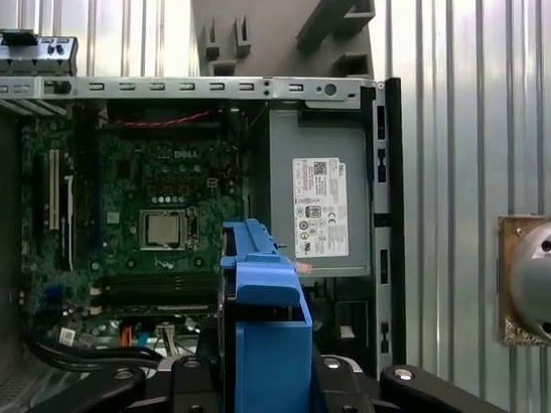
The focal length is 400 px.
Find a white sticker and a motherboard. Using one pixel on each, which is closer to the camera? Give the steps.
White sticker: at (317, 176), depth ≈ 31.5 cm
Motherboard: at (125, 205), depth ≈ 44.0 cm
Comparison: 31.5 < 44.0
Closer to the camera: white sticker
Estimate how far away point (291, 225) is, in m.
0.312
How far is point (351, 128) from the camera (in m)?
0.318
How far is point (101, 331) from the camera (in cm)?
42.3
